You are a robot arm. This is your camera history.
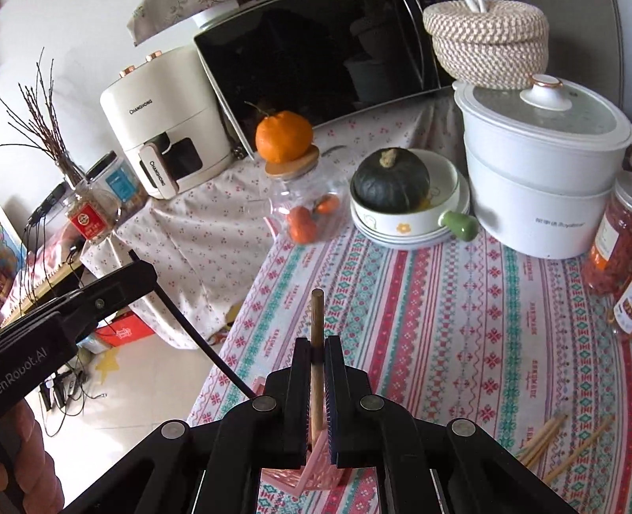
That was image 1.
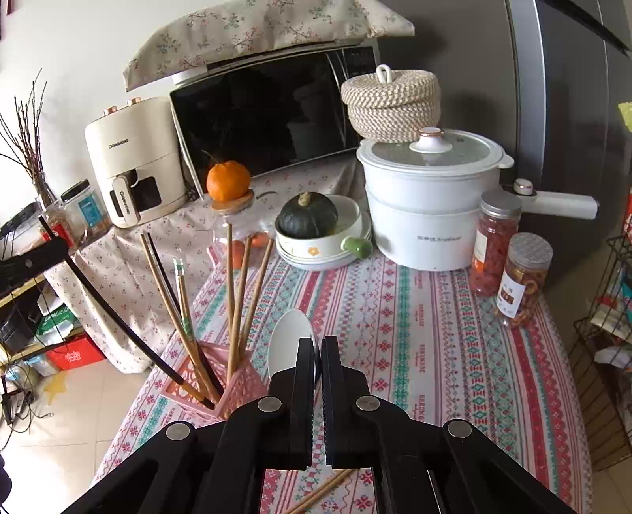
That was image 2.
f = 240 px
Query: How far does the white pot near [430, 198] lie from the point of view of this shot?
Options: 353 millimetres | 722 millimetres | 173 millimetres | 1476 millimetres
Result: 353 millimetres
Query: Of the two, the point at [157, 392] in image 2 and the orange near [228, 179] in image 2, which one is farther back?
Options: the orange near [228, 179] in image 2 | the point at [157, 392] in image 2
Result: the orange near [228, 179] in image 2
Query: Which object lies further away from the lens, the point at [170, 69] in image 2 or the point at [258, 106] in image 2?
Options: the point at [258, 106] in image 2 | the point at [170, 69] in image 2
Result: the point at [258, 106] in image 2
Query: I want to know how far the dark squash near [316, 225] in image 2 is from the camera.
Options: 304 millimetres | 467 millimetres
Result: 467 millimetres
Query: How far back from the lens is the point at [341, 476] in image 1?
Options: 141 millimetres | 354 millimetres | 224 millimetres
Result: 224 millimetres
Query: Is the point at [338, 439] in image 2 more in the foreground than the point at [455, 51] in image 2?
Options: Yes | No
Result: Yes
